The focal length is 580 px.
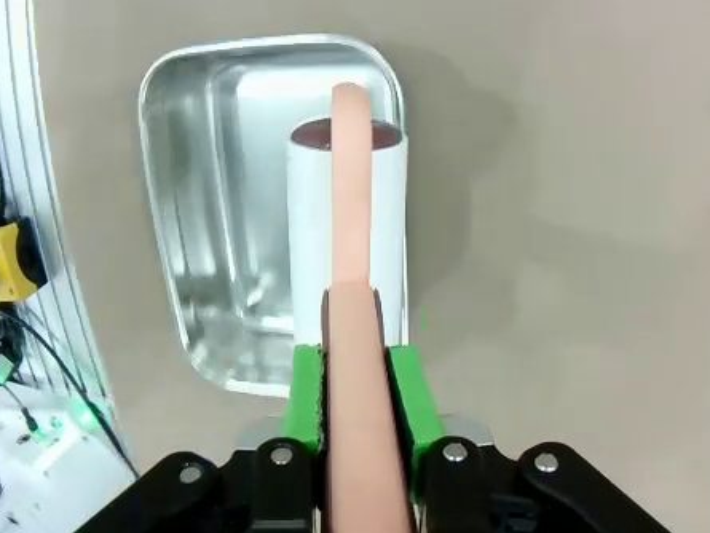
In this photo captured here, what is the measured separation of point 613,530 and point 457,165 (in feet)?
0.762

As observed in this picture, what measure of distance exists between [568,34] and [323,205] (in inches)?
6.31

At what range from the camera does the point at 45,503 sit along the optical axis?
0.575 meters

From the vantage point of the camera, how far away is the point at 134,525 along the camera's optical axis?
9.1 cm

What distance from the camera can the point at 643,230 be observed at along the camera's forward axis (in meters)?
0.289

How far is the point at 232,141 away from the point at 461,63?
136mm

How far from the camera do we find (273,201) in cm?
33.1

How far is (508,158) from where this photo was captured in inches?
11.44

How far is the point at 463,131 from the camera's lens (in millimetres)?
290

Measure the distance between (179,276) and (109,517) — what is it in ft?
0.732

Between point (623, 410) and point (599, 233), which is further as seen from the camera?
point (623, 410)

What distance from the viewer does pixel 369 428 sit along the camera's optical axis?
125mm

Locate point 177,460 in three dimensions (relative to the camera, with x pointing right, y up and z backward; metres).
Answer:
(-0.036, -0.039, -0.108)

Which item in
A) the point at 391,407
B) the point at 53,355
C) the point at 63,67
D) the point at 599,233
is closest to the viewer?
the point at 391,407

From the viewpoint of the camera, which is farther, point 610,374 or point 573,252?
point 610,374

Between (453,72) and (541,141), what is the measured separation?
0.189 ft

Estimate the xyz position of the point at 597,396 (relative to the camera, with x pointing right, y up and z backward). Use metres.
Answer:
(0.153, -0.084, -0.338)

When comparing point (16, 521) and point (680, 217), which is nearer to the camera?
point (680, 217)

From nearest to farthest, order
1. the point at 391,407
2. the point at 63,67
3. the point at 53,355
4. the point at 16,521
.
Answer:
the point at 391,407
the point at 63,67
the point at 16,521
the point at 53,355

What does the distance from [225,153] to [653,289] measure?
10.21 inches

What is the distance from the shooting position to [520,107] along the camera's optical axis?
27.8 centimetres

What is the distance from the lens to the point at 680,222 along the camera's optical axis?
282mm

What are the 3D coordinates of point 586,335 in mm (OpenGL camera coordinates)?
(137, -42, -323)
